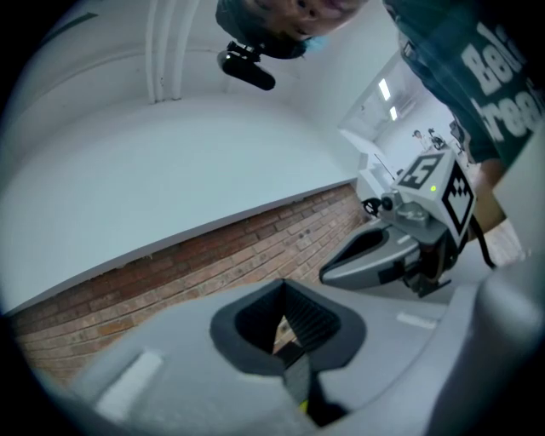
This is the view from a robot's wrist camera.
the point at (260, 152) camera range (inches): 33
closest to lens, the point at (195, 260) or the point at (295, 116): point at (195, 260)
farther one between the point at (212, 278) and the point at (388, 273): point at (212, 278)
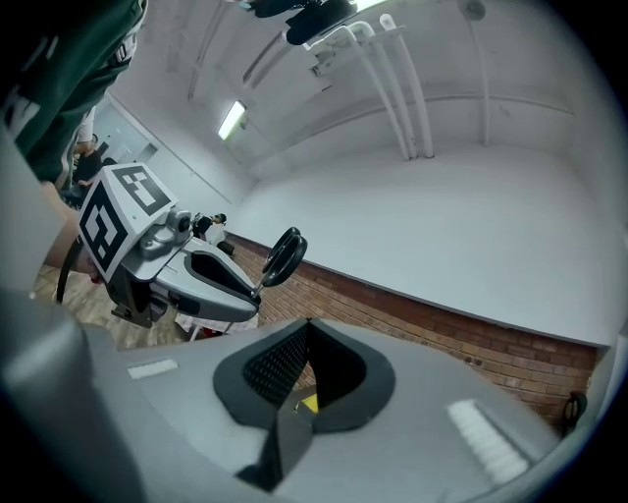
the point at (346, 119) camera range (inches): 60
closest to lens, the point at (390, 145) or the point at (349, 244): point at (349, 244)
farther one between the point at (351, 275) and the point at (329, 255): point at (329, 255)
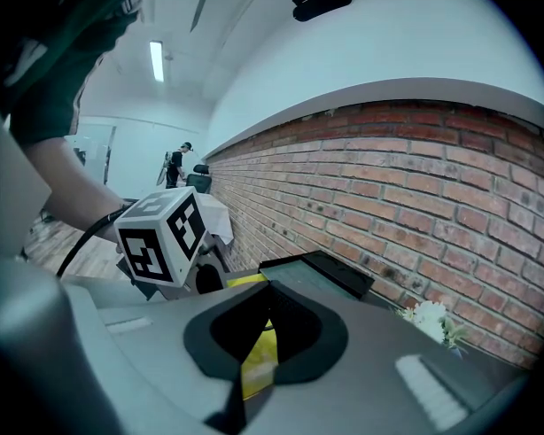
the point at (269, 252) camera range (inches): 33
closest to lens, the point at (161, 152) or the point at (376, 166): point at (376, 166)
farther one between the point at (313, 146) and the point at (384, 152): point at (313, 146)
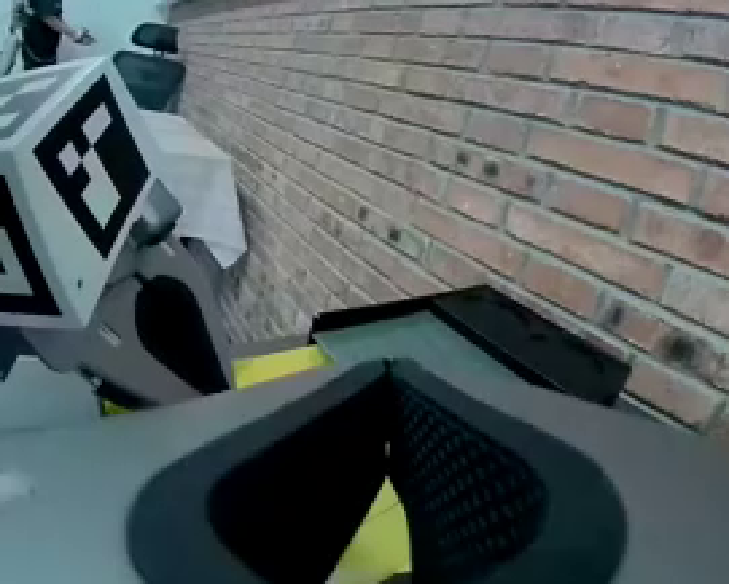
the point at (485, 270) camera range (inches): 25
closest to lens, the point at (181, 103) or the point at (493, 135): point at (493, 135)
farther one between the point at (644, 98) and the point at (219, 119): point at (219, 119)
